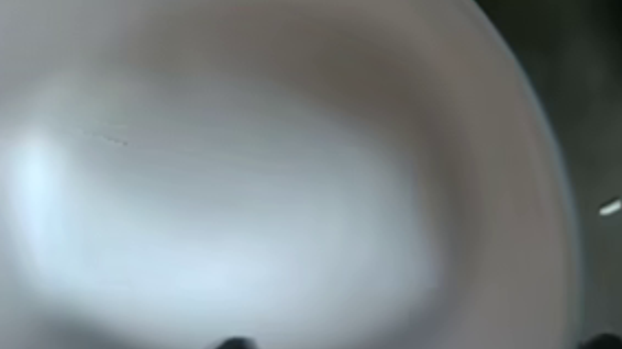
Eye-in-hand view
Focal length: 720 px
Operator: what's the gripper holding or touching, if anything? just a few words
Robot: maybe the pale dish's rim, unclear
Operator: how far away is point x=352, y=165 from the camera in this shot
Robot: about 6.5 inches
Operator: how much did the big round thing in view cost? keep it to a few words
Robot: can't tell from a photo
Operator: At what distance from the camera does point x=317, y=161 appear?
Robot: about 6.5 inches
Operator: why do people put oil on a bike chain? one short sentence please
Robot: oil cuts down friction and helps keep the chain from wearing out or rusting.
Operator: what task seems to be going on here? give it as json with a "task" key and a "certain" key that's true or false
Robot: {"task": "reaching for or picking up a pale bowl-like dish", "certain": false}
